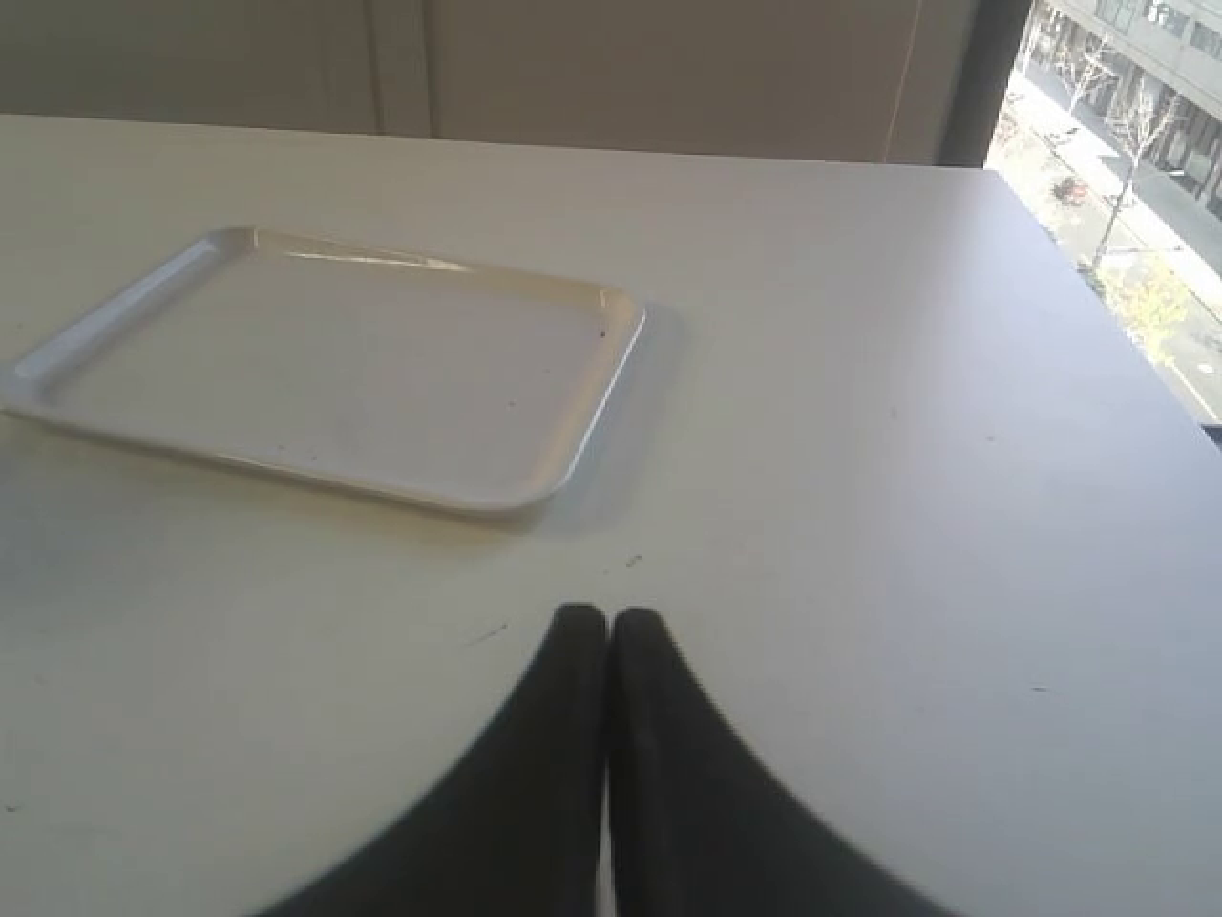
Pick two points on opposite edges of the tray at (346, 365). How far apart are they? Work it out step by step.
Actual size ≈ 26.1 cm
Edge pixels: (73, 324), (603, 410)
Apparent size = √((603 − 73)² + (410 − 324)²) = 537 px
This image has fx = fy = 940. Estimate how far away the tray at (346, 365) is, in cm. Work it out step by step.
Distance = focal length × actual size / apparent size = 940 × 26.1 / 537 = 45.7 cm
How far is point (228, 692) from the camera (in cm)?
29.4
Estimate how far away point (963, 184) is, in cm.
65.8
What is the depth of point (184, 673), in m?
0.299
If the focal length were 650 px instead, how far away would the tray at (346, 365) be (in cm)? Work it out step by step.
Distance = focal length × actual size / apparent size = 650 × 26.1 / 537 = 31.6 cm
